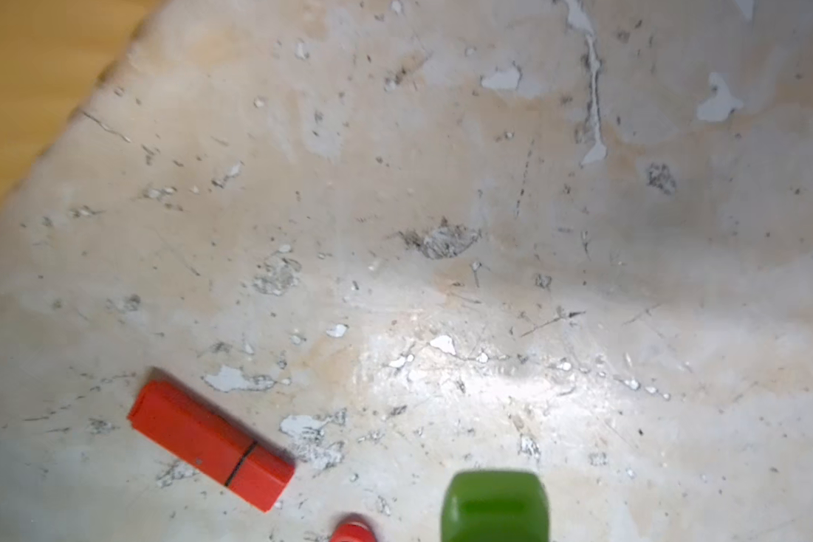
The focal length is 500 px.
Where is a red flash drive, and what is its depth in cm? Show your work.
Position in the image: (170, 417)
Edge pixels: (139, 396), (282, 490)
Size in pixels = √((282 - 139)² + (490 - 396)²) = 171 px
Physical size ≈ 5.4 cm
Distance = focal length × physical size / size in pixels = 500 × 5.4 / 171 = 15.8 cm
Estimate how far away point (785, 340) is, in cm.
15.2
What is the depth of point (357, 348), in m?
0.160
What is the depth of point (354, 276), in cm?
15.3
